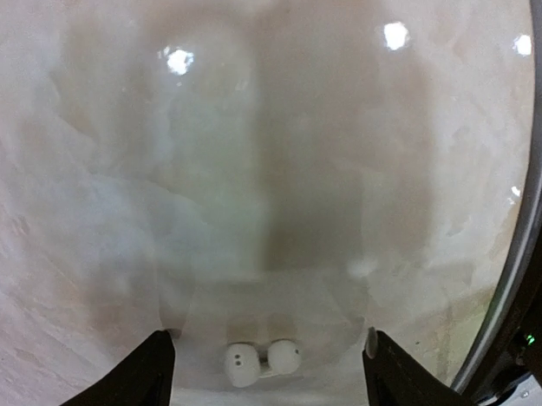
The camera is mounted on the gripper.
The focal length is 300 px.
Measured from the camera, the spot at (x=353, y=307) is 3.7 inches away.
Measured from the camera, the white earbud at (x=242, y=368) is 3.5 inches away.
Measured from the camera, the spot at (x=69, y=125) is 2.5 inches away.
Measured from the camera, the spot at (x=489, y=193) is 3.1 inches away.
